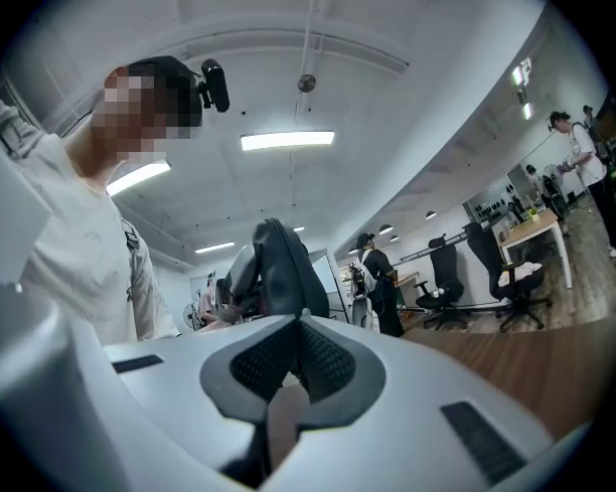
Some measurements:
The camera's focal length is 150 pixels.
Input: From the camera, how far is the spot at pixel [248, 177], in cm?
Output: It's roughly 309.7 cm from the lens.
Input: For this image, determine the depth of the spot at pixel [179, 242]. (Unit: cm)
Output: It's roughly 433.6 cm from the lens.
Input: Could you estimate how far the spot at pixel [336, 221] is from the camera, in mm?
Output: 5090 mm or so.
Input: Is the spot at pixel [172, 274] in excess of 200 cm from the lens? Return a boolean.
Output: True
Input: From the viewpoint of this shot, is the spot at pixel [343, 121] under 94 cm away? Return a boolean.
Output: False
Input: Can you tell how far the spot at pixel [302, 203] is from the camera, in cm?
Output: 476.5 cm.
